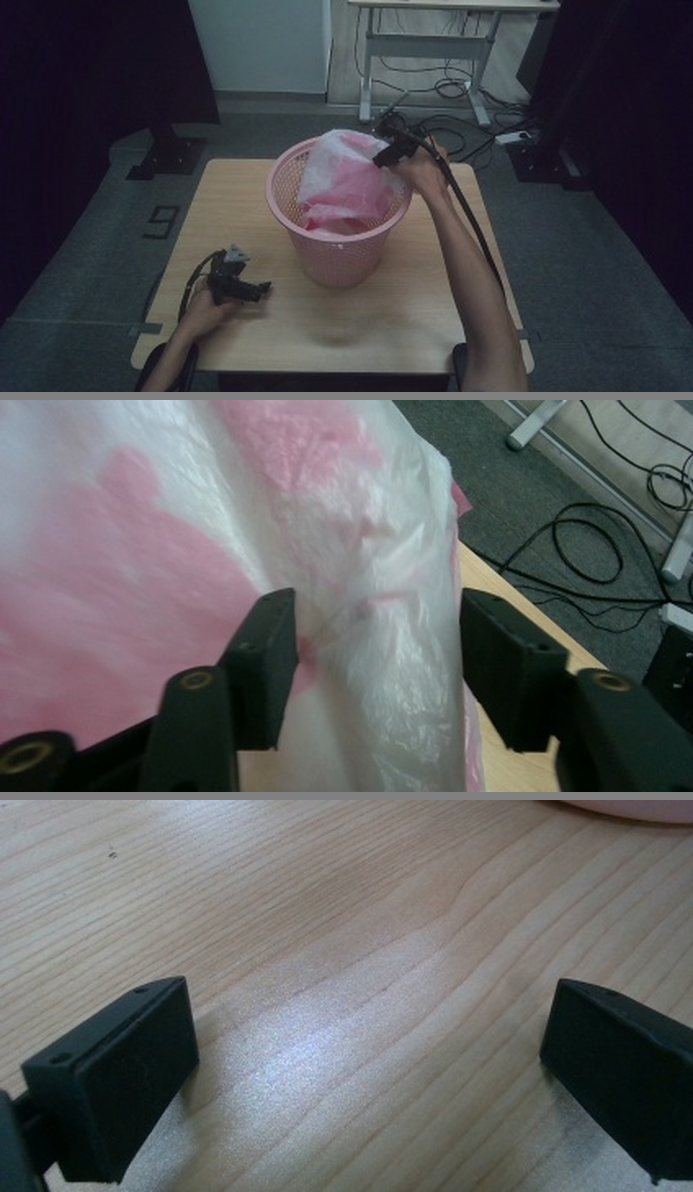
### What is the distance between the camera and the spot at <480, 576>? In meters, please. Tell me briefly.
About 0.4 m.

### Which of the spot at <533, 673> and the spot at <653, 511> is the camera farther from? Tell me briefly.
The spot at <653, 511> lies farther out.

### How much more distant from the viewpoint is the spot at <613, 490> than the spot at <250, 700>? In meters, please. Tell me briefly.
The spot at <613, 490> is farther by 1.3 m.

### What's the as-the-crow-flies distance from the spot at <250, 700> to the spot at <653, 511>? In meters, please. Tell me briefly.
Around 1.9 m.

